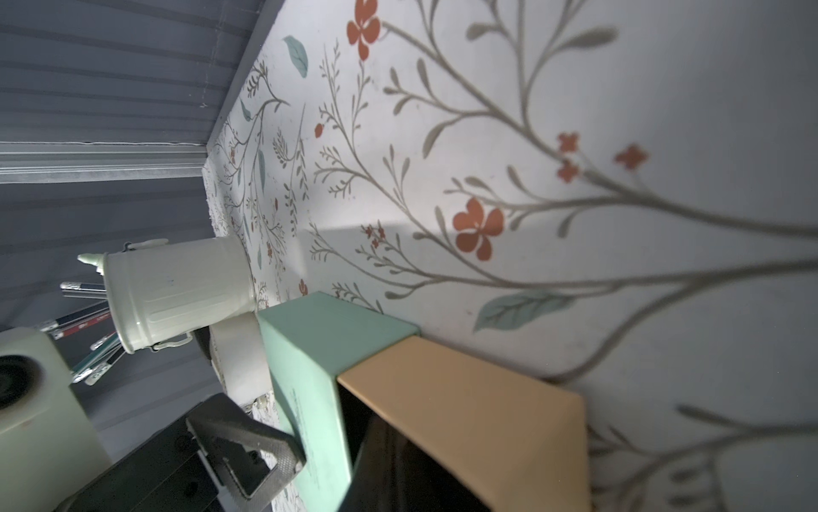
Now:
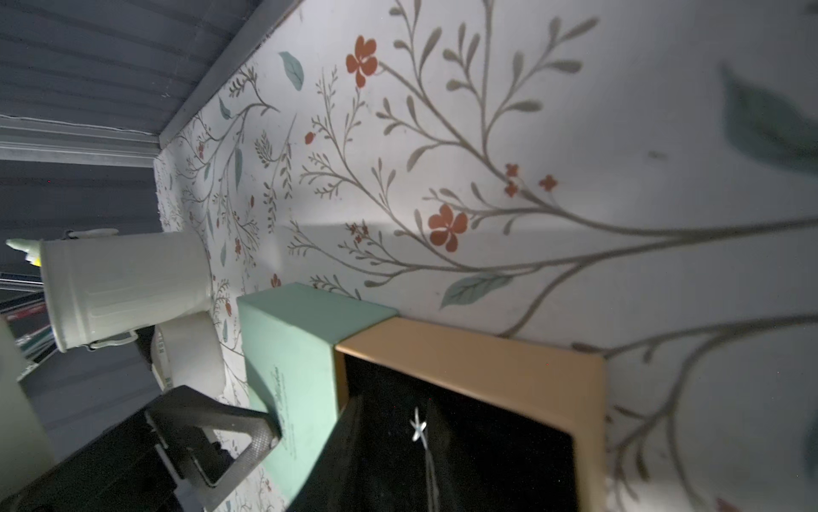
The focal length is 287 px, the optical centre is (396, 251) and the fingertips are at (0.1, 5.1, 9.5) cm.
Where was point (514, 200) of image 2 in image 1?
[573, 187]
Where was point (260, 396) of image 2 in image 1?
[286, 413]
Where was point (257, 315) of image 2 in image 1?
[272, 333]
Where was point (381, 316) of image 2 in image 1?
[398, 335]
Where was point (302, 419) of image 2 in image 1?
[319, 449]
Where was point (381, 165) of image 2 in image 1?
[393, 153]
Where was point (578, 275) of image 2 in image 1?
[687, 302]
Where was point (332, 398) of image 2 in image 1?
[340, 436]
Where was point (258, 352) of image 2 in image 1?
[278, 369]
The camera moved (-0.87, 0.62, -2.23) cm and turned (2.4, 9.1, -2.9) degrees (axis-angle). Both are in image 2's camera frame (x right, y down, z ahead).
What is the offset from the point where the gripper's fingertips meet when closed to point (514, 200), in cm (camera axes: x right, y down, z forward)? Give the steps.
Same point in image 1: (573, 187)
Lens distortion: small
Corrected for the turn = (573, 187) rotated by (-2.4, -9.1, 2.9) degrees = (517, 211)
Parallax in y = 211 − 200 = 11 px
Pixels from centre = 211 − 251 = -40 px
Depth = (focal length × move down − pixels from centre × move ahead) / parallax = (287 × 0.62 − (-40) × (-2.23)) / 11 = (177.94 − 89.2) / 11 = 88.74 / 11 = 8.1 cm
Right of the camera = (x − centre x) × depth / focal length = (514 − 396) × 8.1 / 287 = 3.3 cm
Down from the camera = (y − centre y) × depth / focal length = (200 − 251) × 8.1 / 287 = -1.4 cm
From the fingertips = (right, down, depth) − fingertips = (3.3, -1.4, 8.1) − (0.1, 5.1, 9.5) = (3.2, -6.5, -1.4) cm
Would the fingertips close on that exact spot? no
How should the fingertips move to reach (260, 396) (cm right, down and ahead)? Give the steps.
Same point in image 1: (286, 413)
Lens distortion: small
Corrected for the turn = (286, 413) rotated by (-2.4, -9.1, 2.9) degrees = (216, 436)
Parallax in x = 216 − 260 = -44 px
Pixels from centre = 216 − 396 = -180 px
Depth = (focal length × move right − pixels from centre × move ahead) / parallax = (287 × (-0.87) − (-180) × (-2.23)) / (-44) = (-249.69 − 401.4) / (-44) = -651.09 / (-44) = 14.8 cm
Right of the camera ≈ -7.0 cm
Down from the camera ≈ 6.9 cm
From the fingertips = (right, down, depth) − fingertips = (-7.0, 6.9, 14.8) − (0.1, 5.1, 9.5) = (-7.1, 1.8, 5.3) cm
Would the fingertips close on that exact spot? no
